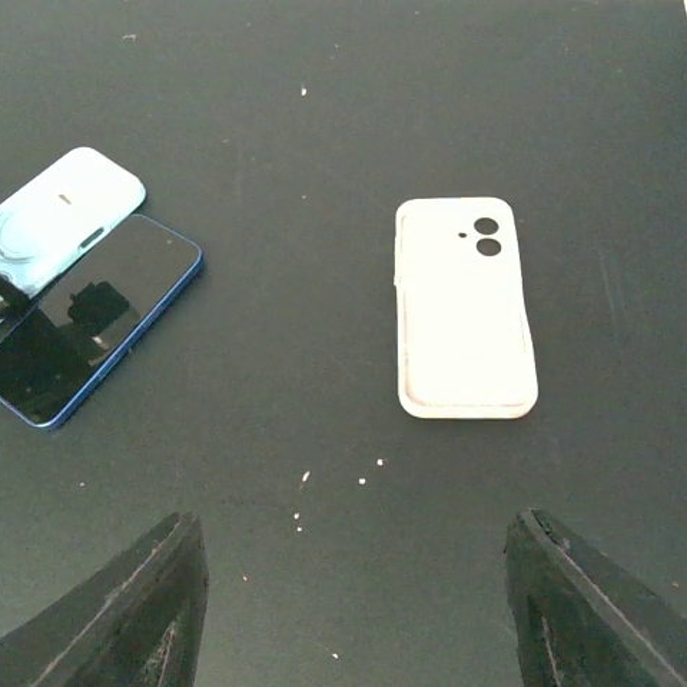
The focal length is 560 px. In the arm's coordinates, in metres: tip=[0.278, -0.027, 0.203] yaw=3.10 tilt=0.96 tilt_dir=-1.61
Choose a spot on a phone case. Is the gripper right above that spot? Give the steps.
Phone case: at (67, 208)
Where the gripper would land: (362, 613)
Offset right in the image ≈ -0.199 m
Offset up in the image ≈ 0.252 m
Image right, in the arm's axes = (cos(yaw), sin(yaw)) = (cos(3.10), sin(3.10)) = (-0.999, 0.042)
Image up, in the arm's axes = (-sin(yaw), cos(yaw)) = (-0.042, -0.999)
Move = offset right · image right + offset up · image up = -0.199 · (-0.999, 0.042) + 0.252 · (-0.042, -0.999) = (0.188, -0.260) m
Goal = tip + move = (0.278, -0.027) + (0.188, -0.260) = (0.466, -0.287) m
Length of the move = √(0.188² + (-0.260)²) = 0.321 m
Lined up (within 0.02 m)? 0.321 ≥ 0.02, so no
